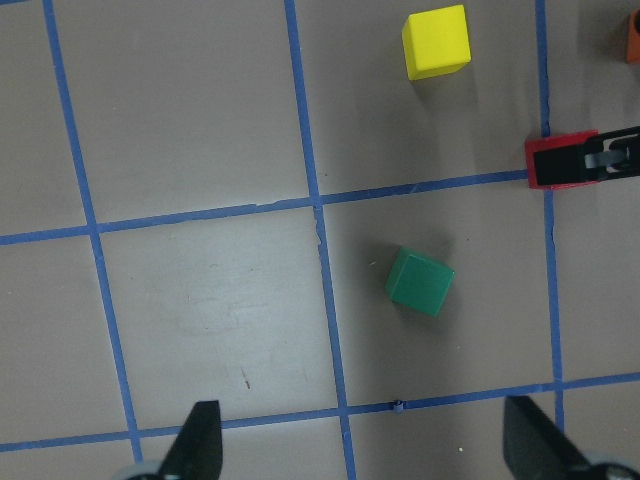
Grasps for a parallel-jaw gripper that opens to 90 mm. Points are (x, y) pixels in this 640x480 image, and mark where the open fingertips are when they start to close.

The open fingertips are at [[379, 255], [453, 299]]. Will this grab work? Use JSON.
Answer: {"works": true}

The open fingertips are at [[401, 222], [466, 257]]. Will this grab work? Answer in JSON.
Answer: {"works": false, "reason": "slips"}

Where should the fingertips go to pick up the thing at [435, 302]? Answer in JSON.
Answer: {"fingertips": [[380, 262], [452, 293]]}

